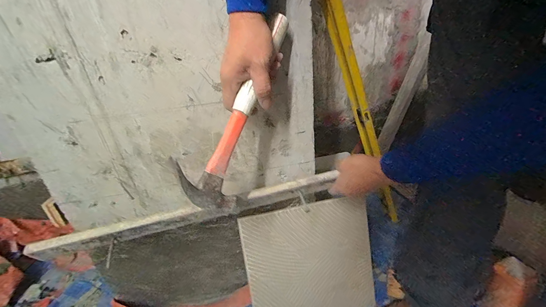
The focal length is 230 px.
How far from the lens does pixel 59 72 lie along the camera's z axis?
13.61 inches

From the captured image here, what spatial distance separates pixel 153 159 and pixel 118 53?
179 mm

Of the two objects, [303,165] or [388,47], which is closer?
[303,165]

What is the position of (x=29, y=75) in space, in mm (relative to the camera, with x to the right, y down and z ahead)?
(-357, -114, 340)

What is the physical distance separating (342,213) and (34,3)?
630 mm

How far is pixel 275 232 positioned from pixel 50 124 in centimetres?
44.8

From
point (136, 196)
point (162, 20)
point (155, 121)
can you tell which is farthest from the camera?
point (136, 196)

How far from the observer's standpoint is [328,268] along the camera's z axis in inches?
21.49

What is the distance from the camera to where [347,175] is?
1.391 feet

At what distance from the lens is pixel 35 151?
389 millimetres

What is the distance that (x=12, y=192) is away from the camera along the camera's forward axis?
726 mm

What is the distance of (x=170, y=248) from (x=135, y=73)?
0.371 m

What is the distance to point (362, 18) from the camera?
0.823m

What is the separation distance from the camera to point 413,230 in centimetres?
66.4

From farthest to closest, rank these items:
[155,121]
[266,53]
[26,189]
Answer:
[26,189] → [155,121] → [266,53]

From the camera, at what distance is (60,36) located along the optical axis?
1.078 ft

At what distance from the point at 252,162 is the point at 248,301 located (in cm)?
34.7

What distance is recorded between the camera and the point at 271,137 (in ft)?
1.470

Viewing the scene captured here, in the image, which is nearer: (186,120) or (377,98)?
(186,120)

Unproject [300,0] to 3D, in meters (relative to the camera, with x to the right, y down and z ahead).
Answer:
(0.043, -0.239, 0.363)

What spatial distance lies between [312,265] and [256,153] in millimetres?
301

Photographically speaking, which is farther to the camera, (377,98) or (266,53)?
(377,98)

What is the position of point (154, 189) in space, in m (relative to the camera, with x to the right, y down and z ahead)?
(-0.229, 0.070, 0.451)
